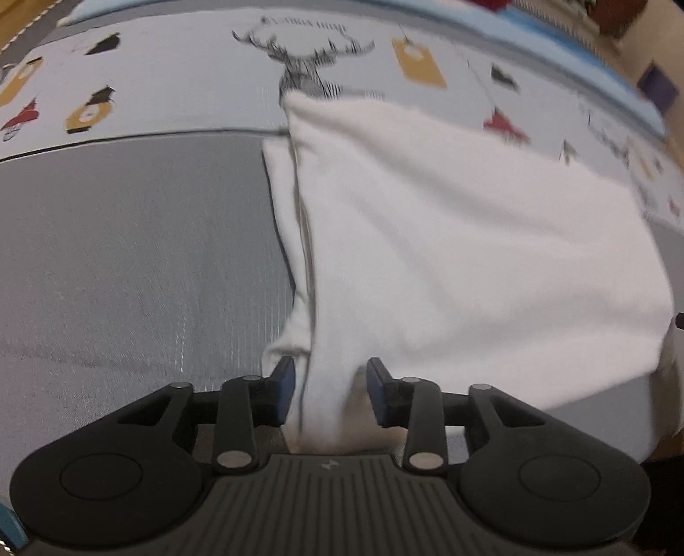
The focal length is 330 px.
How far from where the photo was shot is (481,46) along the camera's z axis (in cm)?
45.9

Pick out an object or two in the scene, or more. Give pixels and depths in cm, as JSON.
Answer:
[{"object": "white cloth", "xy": [449, 255], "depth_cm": 21.4}, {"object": "grey bed", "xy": [122, 255], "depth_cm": 19.8}]

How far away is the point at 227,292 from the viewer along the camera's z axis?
0.674 feet

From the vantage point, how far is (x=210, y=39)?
0.314 meters

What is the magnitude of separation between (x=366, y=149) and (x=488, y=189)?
112 millimetres

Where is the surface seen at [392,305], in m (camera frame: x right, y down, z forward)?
(0.030, 0.016, 0.190)

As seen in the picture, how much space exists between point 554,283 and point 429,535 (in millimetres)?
253

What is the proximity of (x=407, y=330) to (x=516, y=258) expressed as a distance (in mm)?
119

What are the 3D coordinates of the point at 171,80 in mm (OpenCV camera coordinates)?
(-183, -217, 273)

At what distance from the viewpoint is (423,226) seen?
224mm

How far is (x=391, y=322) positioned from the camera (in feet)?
0.611

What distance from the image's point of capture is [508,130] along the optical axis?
0.347 metres

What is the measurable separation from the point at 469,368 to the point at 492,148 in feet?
0.741

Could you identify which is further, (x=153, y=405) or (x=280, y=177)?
(x=280, y=177)

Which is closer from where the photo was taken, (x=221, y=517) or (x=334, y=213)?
(x=221, y=517)

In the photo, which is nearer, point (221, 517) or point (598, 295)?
point (221, 517)

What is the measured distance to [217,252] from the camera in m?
0.214

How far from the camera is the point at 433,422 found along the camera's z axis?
0.251 feet
